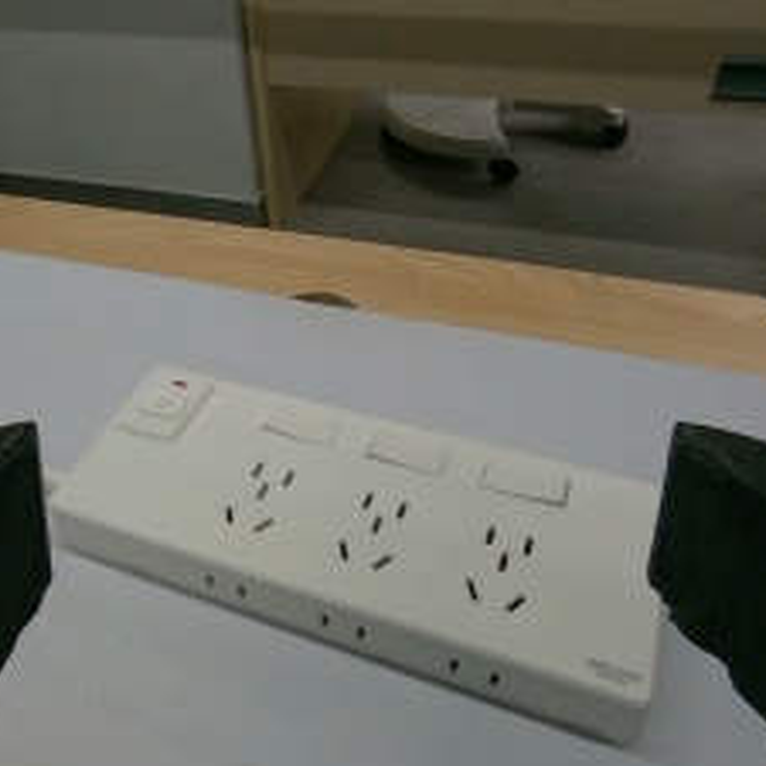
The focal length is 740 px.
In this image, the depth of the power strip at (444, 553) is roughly 24.7 centimetres.
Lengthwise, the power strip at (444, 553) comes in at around 21.0 centimetres.
